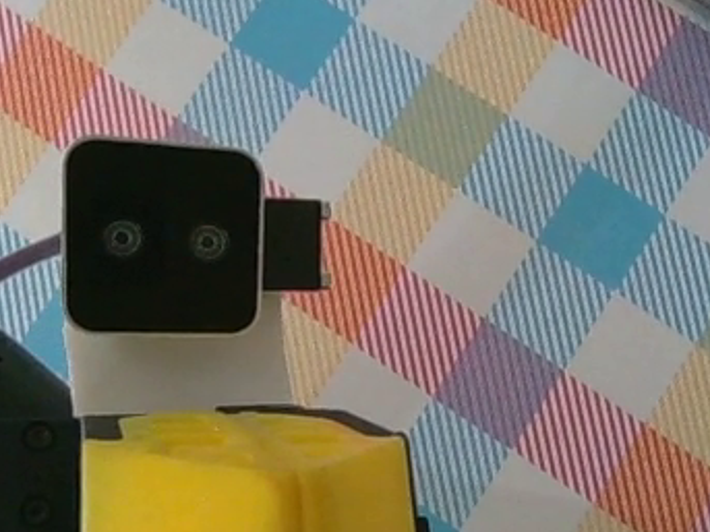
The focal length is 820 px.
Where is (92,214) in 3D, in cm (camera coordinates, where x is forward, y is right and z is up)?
(18.0, -5.6, 1.1)

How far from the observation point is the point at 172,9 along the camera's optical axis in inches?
32.89

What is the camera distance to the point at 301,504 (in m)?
0.099

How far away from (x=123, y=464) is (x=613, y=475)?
67.1 centimetres

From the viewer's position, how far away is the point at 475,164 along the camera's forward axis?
0.777 meters

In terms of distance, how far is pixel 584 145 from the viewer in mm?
771

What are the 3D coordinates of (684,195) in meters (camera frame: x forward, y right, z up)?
(0.754, 0.310, 0.066)

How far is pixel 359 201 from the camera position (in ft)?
2.556

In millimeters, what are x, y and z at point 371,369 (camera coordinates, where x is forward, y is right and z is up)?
(745, 16, -96)

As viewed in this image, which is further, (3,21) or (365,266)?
(3,21)

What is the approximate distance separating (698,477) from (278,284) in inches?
24.94

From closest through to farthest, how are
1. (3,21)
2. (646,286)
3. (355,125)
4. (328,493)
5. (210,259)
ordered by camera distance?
1. (328,493)
2. (210,259)
3. (646,286)
4. (355,125)
5. (3,21)

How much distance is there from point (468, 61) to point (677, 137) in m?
0.211

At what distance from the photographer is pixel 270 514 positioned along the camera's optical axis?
9.9cm

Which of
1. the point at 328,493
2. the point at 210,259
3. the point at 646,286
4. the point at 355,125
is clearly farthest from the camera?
the point at 355,125

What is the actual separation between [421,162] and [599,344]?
23.9 centimetres

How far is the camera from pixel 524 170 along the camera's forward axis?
2.531ft

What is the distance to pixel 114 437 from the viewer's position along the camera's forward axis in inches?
4.93

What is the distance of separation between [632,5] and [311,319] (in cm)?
43.2

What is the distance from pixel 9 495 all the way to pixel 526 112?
68.8cm

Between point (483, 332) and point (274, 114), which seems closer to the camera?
point (483, 332)

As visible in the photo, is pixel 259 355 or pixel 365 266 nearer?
pixel 259 355

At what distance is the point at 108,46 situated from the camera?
83.3cm
